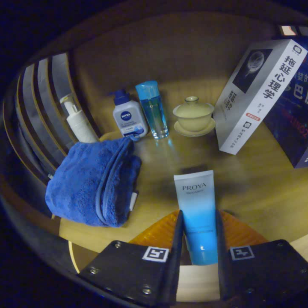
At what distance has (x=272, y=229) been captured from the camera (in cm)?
9.6

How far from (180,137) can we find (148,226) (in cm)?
20.8

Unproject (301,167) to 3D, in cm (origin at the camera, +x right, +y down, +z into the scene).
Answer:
(23.3, 2.4, 13.2)

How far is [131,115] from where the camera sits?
0.29m

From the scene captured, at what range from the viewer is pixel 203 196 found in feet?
0.40

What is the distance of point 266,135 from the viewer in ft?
0.72

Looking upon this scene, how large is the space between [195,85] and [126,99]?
158 mm

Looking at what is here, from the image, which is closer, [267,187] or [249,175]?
[267,187]

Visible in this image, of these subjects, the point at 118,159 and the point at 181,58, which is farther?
the point at 181,58

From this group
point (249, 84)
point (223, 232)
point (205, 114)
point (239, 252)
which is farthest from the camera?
point (205, 114)

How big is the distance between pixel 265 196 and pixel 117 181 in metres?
0.20

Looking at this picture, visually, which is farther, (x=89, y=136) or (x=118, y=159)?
(x=89, y=136)

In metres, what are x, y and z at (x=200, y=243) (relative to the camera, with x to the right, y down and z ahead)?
(0.037, 0.101, 0.105)

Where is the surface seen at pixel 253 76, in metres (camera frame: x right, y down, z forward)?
(0.131, -0.139, 0.138)

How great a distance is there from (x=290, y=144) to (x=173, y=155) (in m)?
0.21

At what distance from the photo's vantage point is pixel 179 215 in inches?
4.99

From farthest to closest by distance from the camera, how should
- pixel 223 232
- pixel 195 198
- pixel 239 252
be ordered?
pixel 195 198
pixel 223 232
pixel 239 252

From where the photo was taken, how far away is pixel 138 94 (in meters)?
0.24

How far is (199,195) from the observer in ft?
0.41

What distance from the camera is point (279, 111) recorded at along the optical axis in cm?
17.3

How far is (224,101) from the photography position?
9.67 inches

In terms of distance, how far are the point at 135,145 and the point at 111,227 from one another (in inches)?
8.02

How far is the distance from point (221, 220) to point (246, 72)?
263mm
